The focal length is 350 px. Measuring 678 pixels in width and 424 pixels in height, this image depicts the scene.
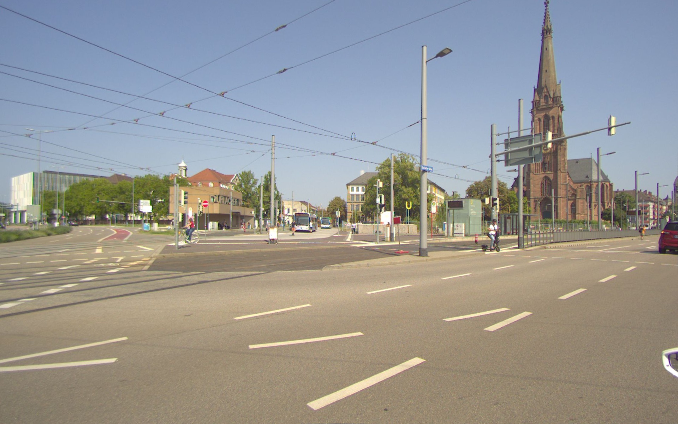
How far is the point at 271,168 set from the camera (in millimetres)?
25703

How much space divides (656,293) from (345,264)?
798 centimetres

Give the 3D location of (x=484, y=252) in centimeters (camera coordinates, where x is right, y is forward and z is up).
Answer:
(684, 1668, -174)

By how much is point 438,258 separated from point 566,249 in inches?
371

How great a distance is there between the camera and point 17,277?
9296 millimetres

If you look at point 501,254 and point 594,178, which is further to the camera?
point 594,178

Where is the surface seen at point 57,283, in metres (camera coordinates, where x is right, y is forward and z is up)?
(-6.84, 8.38, -1.59)

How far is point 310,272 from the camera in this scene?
1020 centimetres

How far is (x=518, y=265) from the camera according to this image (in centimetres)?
1159

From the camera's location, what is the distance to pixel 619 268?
1059 centimetres

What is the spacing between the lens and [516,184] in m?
22.0

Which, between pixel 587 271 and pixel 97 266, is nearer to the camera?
pixel 587 271

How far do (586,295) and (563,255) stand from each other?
9.01m

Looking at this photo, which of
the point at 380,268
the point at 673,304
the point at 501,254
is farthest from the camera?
the point at 501,254

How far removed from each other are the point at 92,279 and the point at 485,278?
10209mm

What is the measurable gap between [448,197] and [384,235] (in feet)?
47.0

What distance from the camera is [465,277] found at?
9.15m

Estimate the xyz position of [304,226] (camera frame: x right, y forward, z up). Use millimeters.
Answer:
(-5790, 54389, -1780)

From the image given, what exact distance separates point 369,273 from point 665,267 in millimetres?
9471

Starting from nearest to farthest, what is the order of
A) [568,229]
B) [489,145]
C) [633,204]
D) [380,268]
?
[380,268]
[489,145]
[568,229]
[633,204]

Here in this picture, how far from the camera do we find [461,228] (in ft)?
127

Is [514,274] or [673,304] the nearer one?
[673,304]

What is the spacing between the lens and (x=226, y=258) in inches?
562
